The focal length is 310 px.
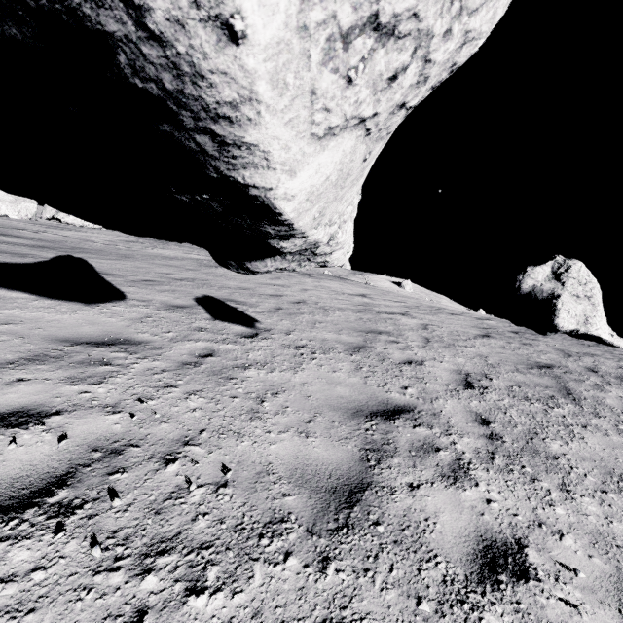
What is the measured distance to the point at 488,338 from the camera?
9.87 meters

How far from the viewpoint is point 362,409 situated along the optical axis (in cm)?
404

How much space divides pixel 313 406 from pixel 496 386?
3900mm

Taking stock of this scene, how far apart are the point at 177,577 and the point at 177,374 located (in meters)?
2.60

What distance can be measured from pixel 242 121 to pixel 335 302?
11.1 m

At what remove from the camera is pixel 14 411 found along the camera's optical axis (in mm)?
2834

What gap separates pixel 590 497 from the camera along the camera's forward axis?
3.13 m

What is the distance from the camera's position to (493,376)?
6.34m

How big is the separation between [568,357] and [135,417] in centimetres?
1071

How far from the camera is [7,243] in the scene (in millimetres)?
11156

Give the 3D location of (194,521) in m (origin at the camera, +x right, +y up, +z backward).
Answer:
(-0.80, -1.42, -2.12)

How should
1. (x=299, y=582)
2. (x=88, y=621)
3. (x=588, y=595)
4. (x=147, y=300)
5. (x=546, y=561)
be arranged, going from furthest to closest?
(x=147, y=300)
(x=546, y=561)
(x=588, y=595)
(x=299, y=582)
(x=88, y=621)

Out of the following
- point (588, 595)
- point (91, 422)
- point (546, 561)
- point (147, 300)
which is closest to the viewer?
point (588, 595)

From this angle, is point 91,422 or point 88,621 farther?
point 91,422

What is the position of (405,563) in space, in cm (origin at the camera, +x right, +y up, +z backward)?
(63, -170, -210)

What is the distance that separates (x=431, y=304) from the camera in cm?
1739

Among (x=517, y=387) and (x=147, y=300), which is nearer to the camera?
(x=517, y=387)

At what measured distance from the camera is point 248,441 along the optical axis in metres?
3.02

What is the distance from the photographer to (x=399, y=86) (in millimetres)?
711

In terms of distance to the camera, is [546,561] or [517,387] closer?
[546,561]

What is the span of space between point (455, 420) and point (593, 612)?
2.26 m

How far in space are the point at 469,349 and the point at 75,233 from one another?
70.7ft

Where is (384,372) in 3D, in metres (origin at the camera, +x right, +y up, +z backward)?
(1.29, -1.07, -5.48)
